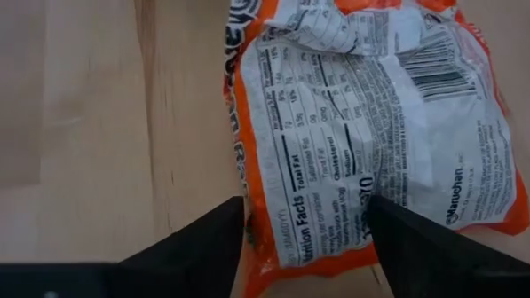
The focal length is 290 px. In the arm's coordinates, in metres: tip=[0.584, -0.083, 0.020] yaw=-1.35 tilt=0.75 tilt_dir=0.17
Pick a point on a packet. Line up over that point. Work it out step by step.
Packet: pixel (366, 105)
Spot straight below the gripper: (312, 212)
Error right in the image ≈ 0.014 m
Error up in the image ≈ 0.028 m
Image right, in the arm's axes = (cos(yaw), sin(yaw)) = (cos(-1.35), sin(-1.35)) = (0.219, -0.976)
Image up, in the arm's axes = (-sin(yaw), cos(yaw)) = (0.976, 0.219)
Move = error right × image right + error up × image up = 0.014 × (0.219, -0.976) + 0.028 × (0.976, 0.219) = (0.030, -0.008) m
New position = tip + move = (0.584, -0.083) + (0.030, -0.008) = (0.614, -0.091) m
Length of the move = √(0.030² + (-0.008)²) = 0.031 m
Lined up to begin with (within 0.02 m)? 0.031 ≥ 0.02, so no
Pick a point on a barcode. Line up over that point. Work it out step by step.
Barcode: pixel (442, 81)
Spot straight below the gripper: (312, 212)
Error right in the image ≈ 0.045 m
Error up in the image ≈ 0.042 m
Image right, in the arm's axes = (cos(yaw), sin(yaw)) = (cos(-1.35), sin(-1.35)) = (0.219, -0.976)
Image up, in the arm's axes = (-sin(yaw), cos(yaw)) = (0.976, 0.219)
Move = error right × image right + error up × image up = 0.045 × (0.219, -0.976) + 0.042 × (0.976, 0.219) = (0.051, -0.035) m
New position = tip + move = (0.584, -0.083) + (0.051, -0.035) = (0.635, -0.118) m
Length of the move = √(0.051² + (-0.035)²) = 0.062 m
Lined up to begin with (within 0.02 m)? 0.062 ≥ 0.02, so no
